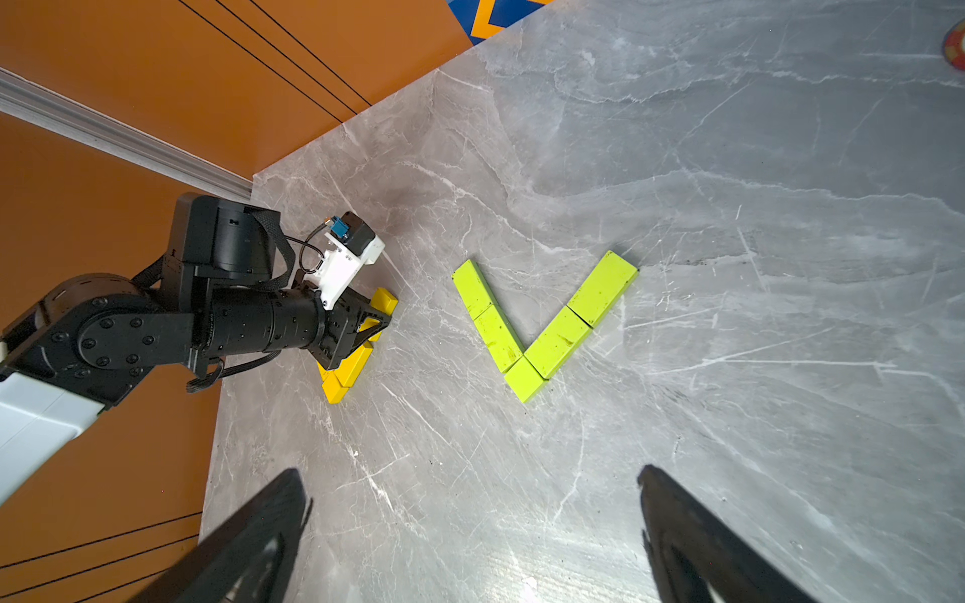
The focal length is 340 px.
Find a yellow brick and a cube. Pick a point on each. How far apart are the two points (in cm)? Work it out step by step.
Yellow brick: pixel (347, 378), depth ≈ 45.9 cm
Cube: pixel (497, 333), depth ≈ 34.8 cm
Difference in the image plane ≈ 20.8 cm
Depth difference = 45.9 - 34.8 = 11.1 cm
Total distance = √(difference in the image plane² + depth difference²) = √(20.8² + 11.1²) = 23.6 cm
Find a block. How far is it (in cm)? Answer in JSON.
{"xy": [614, 273], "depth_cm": 29.8}
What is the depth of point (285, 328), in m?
0.329
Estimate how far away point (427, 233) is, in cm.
45.1
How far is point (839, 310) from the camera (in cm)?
23.0
